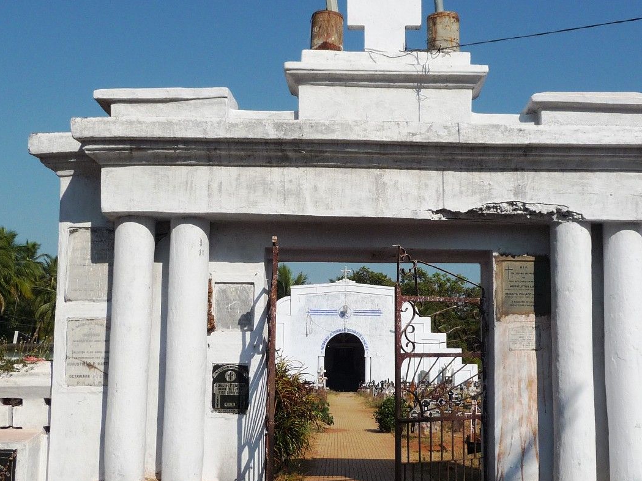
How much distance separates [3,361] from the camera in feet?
23.5

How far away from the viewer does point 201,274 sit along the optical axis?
21.5 feet

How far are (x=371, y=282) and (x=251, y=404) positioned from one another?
37.9m

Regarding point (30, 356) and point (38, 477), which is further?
point (30, 356)

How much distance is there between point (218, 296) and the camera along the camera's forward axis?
22.2ft

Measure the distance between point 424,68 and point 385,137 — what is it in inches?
33.4

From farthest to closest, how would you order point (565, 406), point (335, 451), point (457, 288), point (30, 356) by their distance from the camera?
point (457, 288) > point (335, 451) > point (30, 356) > point (565, 406)

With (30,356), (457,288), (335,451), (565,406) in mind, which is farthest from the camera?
(457,288)

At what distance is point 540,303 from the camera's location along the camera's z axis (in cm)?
660

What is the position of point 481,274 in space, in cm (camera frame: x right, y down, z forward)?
(152, 32, 719)

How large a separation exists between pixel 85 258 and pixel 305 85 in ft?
8.07

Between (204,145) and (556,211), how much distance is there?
2.98m

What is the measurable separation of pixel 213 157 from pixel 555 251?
9.83 ft

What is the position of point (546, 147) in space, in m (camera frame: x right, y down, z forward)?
(1.86, -0.77, 6.26)

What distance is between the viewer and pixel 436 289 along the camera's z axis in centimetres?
3849

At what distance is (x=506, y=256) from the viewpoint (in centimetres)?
668

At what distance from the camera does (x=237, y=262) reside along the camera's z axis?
22.3 ft

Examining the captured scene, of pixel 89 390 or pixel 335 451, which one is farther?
pixel 335 451

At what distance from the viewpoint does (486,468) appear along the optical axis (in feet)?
22.3

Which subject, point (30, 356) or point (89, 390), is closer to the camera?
point (89, 390)

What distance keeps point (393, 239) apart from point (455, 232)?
56 cm

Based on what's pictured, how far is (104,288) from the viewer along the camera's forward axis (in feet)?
22.2

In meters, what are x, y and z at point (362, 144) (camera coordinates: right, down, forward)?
(0.34, -0.79, 6.32)
